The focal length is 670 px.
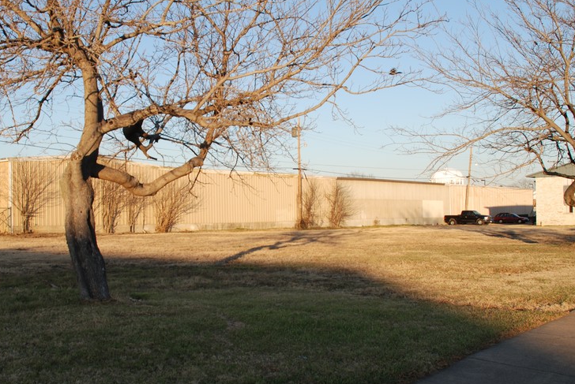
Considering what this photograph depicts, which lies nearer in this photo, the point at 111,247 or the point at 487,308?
the point at 487,308

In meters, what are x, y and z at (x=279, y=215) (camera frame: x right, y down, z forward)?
(-0.69, 2.08, 58.37)

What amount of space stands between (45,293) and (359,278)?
307 inches

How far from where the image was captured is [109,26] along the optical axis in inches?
424

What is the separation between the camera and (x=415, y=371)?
7.16m

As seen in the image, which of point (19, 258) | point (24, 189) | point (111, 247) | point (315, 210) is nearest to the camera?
point (19, 258)

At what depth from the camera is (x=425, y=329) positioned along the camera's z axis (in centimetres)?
936

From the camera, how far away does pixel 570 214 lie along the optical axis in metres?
59.3

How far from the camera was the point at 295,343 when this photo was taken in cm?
810

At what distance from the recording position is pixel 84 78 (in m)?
10.7

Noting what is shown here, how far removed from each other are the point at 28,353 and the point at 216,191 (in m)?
45.5

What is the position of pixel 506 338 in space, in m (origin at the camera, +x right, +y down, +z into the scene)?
(2.96, 2.00, 9.25)

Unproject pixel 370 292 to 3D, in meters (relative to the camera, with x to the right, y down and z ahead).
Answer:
(1.71, 2.07, 13.89)

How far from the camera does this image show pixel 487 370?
7329mm

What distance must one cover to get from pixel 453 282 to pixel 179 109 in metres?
8.52

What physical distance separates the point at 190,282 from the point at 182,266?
4.29 meters

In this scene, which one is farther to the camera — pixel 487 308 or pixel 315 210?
pixel 315 210

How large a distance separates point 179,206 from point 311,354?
4188 cm

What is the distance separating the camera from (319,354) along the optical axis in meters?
7.60

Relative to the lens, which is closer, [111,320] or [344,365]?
[344,365]

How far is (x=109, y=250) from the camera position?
2631 centimetres

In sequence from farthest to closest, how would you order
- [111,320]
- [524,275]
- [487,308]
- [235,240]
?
[235,240]
[524,275]
[487,308]
[111,320]

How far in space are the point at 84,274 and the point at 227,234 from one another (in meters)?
32.1
